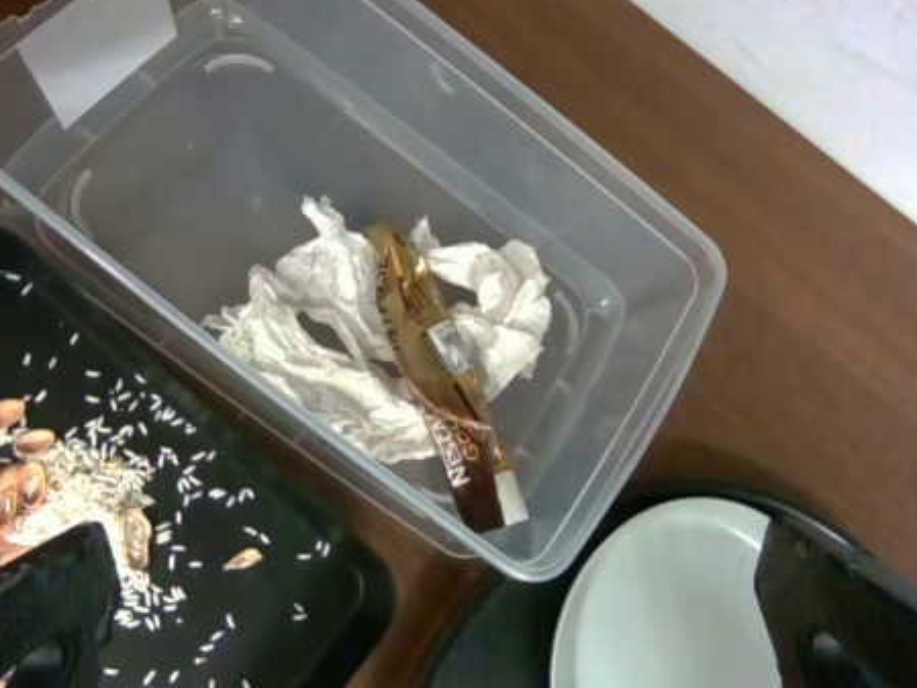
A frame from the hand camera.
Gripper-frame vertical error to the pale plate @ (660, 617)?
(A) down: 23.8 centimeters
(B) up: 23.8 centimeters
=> A
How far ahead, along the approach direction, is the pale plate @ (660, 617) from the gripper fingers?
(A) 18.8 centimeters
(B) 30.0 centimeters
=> A
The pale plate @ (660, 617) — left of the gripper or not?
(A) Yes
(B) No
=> B
